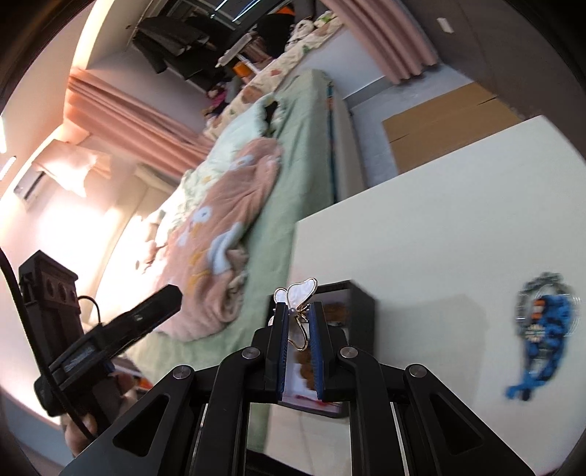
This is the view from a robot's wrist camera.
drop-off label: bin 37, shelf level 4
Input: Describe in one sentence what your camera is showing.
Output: A tilted view of a bedroom shows a white table with a dark open box and a blue beaded item on it, a bed with rumpled covers behind, and black gripper parts in the foreground.
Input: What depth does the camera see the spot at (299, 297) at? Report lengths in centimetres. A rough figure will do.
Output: 13
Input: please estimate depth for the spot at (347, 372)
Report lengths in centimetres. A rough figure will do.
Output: 7
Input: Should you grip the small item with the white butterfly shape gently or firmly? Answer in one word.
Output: Gently
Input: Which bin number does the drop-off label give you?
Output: The label gives bin 37.
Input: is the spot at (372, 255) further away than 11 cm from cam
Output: yes
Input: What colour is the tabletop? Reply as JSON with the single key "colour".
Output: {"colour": "white"}
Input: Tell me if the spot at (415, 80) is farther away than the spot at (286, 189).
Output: yes
